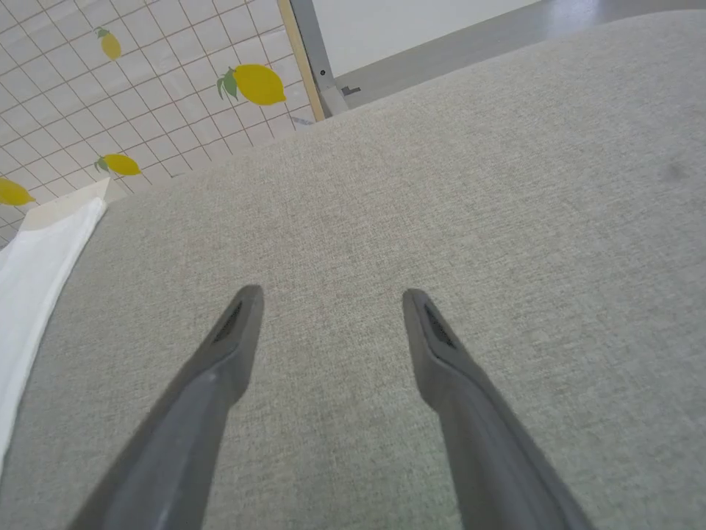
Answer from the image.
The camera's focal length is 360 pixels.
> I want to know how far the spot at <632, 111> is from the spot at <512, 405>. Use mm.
176 mm.
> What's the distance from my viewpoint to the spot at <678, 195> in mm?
160 mm.
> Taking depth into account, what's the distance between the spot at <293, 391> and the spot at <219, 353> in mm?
58 mm.
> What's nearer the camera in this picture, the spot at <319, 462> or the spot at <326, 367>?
The spot at <319, 462>.
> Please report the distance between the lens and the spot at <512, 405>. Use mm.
119 mm.
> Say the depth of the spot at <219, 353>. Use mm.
84 mm.
